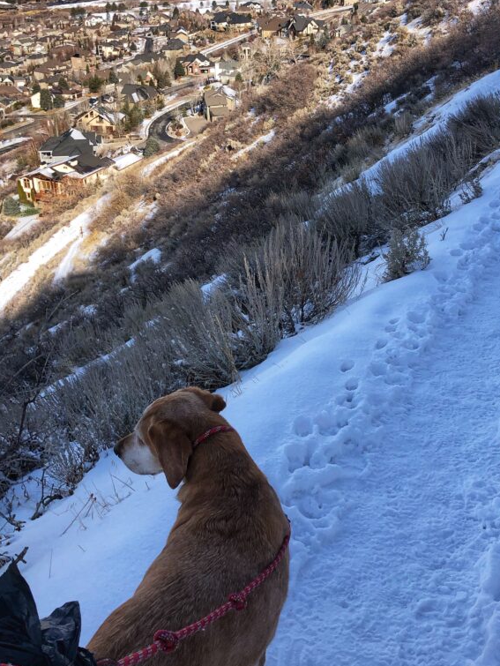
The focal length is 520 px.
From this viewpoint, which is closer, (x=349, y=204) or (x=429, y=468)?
(x=429, y=468)

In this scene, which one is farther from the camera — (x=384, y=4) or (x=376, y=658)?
(x=384, y=4)

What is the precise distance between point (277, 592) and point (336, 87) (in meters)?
27.7

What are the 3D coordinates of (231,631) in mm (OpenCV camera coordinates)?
(-54, 913, 1661)

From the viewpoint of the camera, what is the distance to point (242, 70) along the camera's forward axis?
175ft

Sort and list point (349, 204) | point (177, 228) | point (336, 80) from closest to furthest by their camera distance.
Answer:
point (349, 204), point (177, 228), point (336, 80)

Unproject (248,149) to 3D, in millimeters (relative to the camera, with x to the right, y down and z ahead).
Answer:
(-80, -9175, 25604)

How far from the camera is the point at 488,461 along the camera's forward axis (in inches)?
126

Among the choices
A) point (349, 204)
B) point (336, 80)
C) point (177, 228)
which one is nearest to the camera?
point (349, 204)

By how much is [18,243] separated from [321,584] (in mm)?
33062

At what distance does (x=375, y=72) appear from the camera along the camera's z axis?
23.0 m

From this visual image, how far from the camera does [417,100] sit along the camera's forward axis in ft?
54.7

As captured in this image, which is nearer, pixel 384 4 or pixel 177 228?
pixel 177 228

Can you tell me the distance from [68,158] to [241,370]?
43365 mm

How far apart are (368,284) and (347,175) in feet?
20.2

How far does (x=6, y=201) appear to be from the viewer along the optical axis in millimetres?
39408

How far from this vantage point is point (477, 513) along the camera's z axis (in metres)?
2.85

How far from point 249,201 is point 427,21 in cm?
1783

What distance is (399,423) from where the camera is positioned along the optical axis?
3553 mm

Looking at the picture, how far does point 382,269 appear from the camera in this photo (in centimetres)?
608

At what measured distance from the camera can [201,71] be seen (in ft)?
218

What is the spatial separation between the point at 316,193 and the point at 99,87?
6590 cm

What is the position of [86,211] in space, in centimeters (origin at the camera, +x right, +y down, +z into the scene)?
(-957, -721, 3096)
